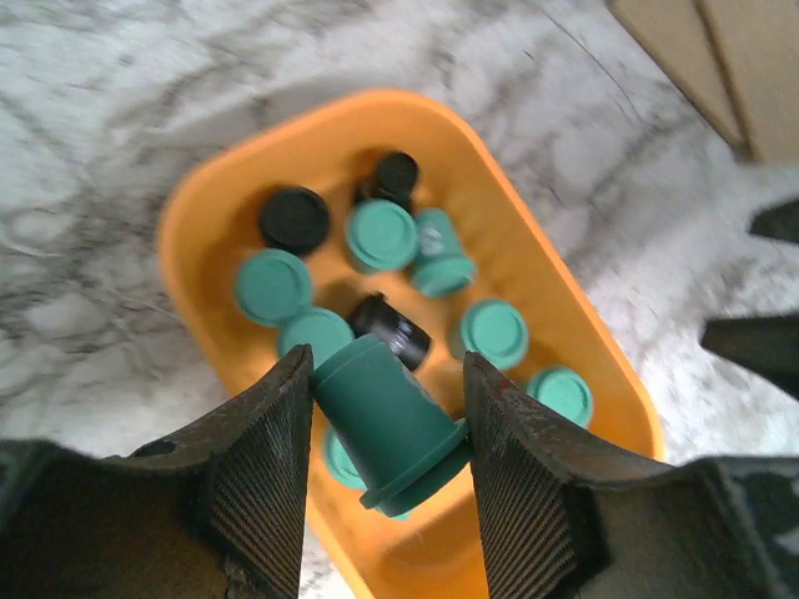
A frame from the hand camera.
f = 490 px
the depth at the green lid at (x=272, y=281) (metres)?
~0.227 metres
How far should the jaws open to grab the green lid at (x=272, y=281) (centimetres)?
~3.5 centimetres
